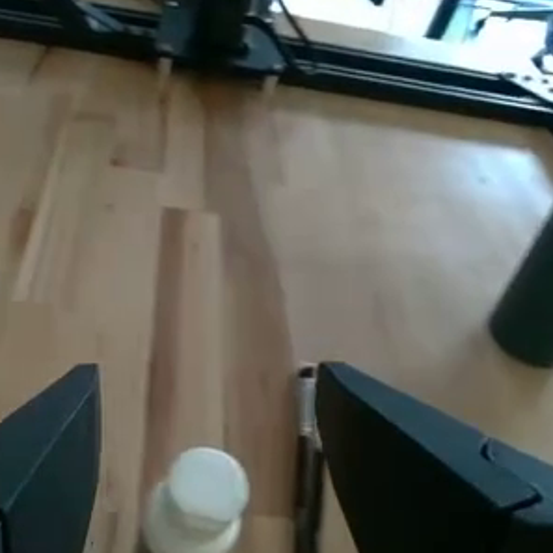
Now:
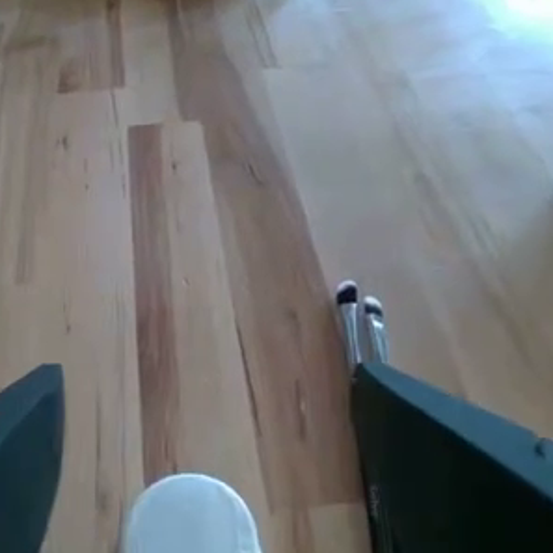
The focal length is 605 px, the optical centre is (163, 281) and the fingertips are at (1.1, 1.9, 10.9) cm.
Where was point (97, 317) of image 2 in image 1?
[122, 348]
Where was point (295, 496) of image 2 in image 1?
[246, 509]
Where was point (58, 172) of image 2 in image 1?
[103, 230]
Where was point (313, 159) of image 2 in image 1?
[300, 266]
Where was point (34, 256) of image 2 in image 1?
[78, 290]
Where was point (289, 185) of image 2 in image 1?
[278, 281]
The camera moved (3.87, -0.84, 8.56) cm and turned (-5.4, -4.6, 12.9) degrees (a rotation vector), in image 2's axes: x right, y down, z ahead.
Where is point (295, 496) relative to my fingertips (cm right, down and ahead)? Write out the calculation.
In image 1: (246, 509)
Lens distortion: small
Without the rotation = (246, 509) rotated by (5.4, 4.6, -12.9) degrees = (335, 421)
Parallax in y = 421 − 496 = -75 px
Pixels from centre = 421 − 281 = 140 px
Depth = (focal length × move down − pixels from centre × move ahead) / parallax = (605 × (-0.84) − 140 × 8.56) / (-75) = (-508.2 − 1198.4) / (-75) = -1706.6 / (-75) = 22.8 cm
Right of the camera = (x − centre x) × depth / focal length = (295 − 163) × 22.8 / 605 = 5.0 cm
Down from the camera = (y − centre y) × depth / focal length = (496 − 281) × 22.8 / 605 = 8.1 cm
Offset = (right, down, depth) − fingertips = (5.0, 8.1, 22.8) − (1.1, 1.9, 10.9) = (3.9, 6.2, 11.9) cm
Between the fingers? no
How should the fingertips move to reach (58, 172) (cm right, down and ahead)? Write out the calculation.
In image 1: (103, 230)
Lens distortion: small
Without the rotation = (103, 230) rotated by (5.4, 4.6, -12.9) degrees = (135, 182)
Parallax in x = 135 − 58 = 77 px
Pixels from centre = 135 − 163 = -28 px
Depth = (focal length × move right − pixels from centre × move ahead) / parallax = (605 × 3.87 − (-28) × 8.56) / 77 = (2341.35 − (-239.68)) / 77 = 2581.03 / 77 = 33.5 cm
Right of the camera = (x − centre x) × depth / focal length = (58 − 163) × 33.5 / 605 = -5.8 cm
Down from the camera = (y − centre y) × depth / focal length = (172 − 281) × 33.5 / 605 = -6.0 cm
Offset = (right, down, depth) − fingertips = (-5.8, -6.0, 33.5) − (1.1, 1.9, 10.9) = (-6.9, -7.9, 22.6) cm
Between the fingers? no
